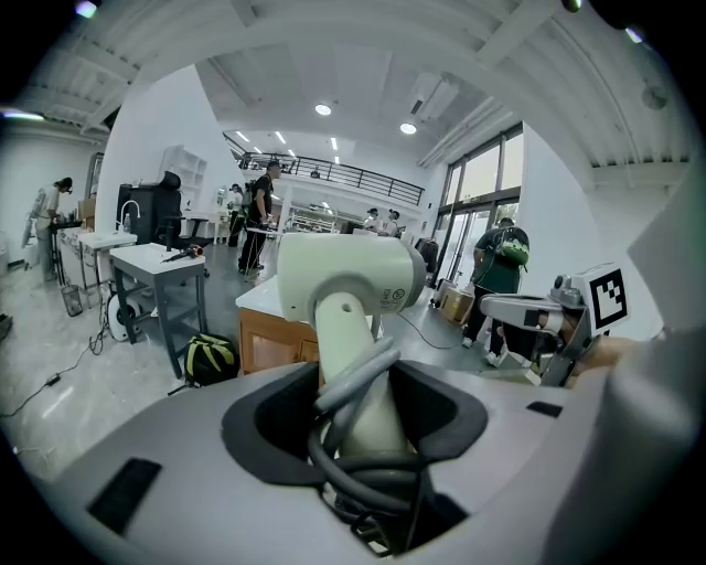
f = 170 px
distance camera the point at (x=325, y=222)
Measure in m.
That's 6.402 m.
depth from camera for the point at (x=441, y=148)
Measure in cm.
422.2 cm from the camera.
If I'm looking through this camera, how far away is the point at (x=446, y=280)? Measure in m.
Looks like 2.786 m.
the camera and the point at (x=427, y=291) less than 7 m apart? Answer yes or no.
yes
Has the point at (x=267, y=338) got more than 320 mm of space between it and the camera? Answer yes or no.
yes
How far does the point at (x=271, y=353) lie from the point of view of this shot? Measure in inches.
It's 25.2 in away.
